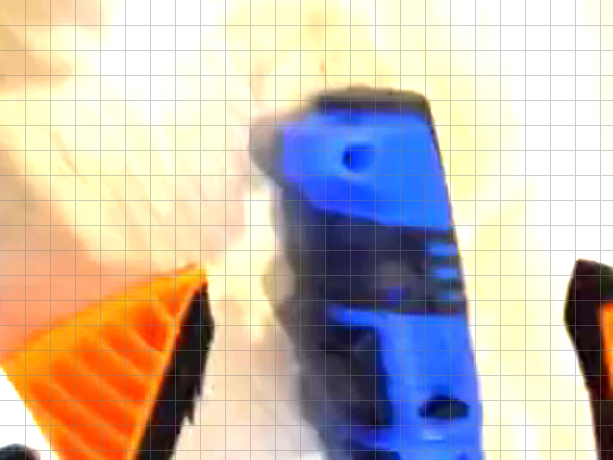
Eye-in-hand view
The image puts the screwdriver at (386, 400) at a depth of 21 cm.
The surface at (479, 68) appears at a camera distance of 25 cm.
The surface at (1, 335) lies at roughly 17 cm from the camera.
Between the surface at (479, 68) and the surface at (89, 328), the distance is 15 cm.
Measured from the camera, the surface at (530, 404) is 34 cm away.
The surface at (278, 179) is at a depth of 21 cm.
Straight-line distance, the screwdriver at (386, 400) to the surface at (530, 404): 15 cm.
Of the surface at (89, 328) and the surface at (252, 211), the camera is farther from the surface at (252, 211).
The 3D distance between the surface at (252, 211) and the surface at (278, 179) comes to 1 cm.
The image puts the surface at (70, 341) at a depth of 15 cm.
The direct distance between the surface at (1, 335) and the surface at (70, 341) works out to 3 cm.
